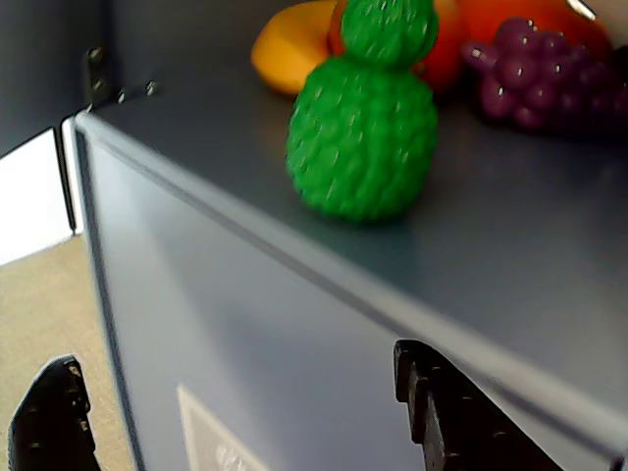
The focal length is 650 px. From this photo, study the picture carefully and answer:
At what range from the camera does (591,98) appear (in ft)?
0.822

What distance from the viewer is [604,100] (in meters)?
0.251

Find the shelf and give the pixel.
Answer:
(510,225)

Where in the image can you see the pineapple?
[364, 136]
